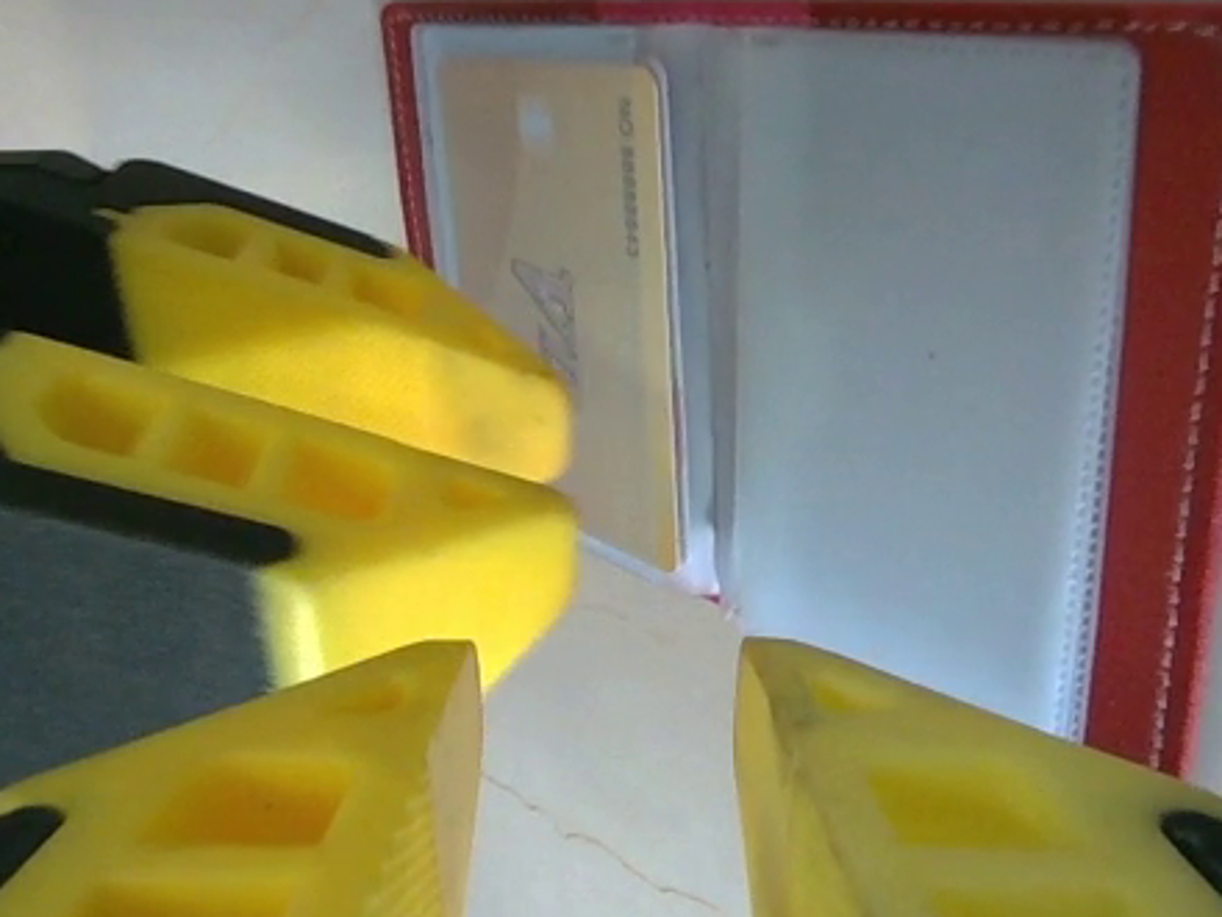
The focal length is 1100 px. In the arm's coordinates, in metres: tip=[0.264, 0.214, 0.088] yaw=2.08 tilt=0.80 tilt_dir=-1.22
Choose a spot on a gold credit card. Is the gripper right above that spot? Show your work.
Gold credit card: pixel (554, 212)
Spot straight below the gripper: (1012, 426)
Error right in the image ≈ -0.077 m
Error up in the image ≈ 0.016 m
Image right, in the arm's axes = (cos(yaw), sin(yaw)) = (cos(2.08), sin(2.08)) = (-0.487, 0.873)
Image up, in the arm's axes = (-sin(yaw), cos(yaw)) = (-0.873, -0.487)
Move = error right × image right + error up × image up = -0.077 × (-0.487, 0.873) + 0.016 × (-0.873, -0.487) = (0.024, -0.075) m
New position = tip + move = (0.264, 0.214) + (0.024, -0.075) = (0.288, 0.139) m
Length of the move = √(0.024² + (-0.075)²) = 0.079 m
Lined up (within 0.02 m)? 0.079 ≥ 0.02, so no
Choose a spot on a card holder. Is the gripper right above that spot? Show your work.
Card holder: pixel (937, 218)
Spot straight below the gripper: (1012, 426)
Error right in the image ≈ -0.014 m
Error up in the image ≈ 0.025 m
Image right, in the arm's axes = (cos(yaw), sin(yaw)) = (cos(2.08), sin(2.08)) = (-0.487, 0.873)
Image up, in the arm's axes = (-sin(yaw), cos(yaw)) = (-0.873, -0.487)
Move = error right × image right + error up × image up = -0.014 × (-0.487, 0.873) + 0.025 × (-0.873, -0.487) = (-0.015, -0.024) m
New position = tip + move = (0.264, 0.214) + (-0.015, -0.024) = (0.249, 0.190) m
Length of the move = √((-0.015)² + (-0.024)²) = 0.028 m
Lined up (within 0.02 m)? 0.028 ≥ 0.02, so no
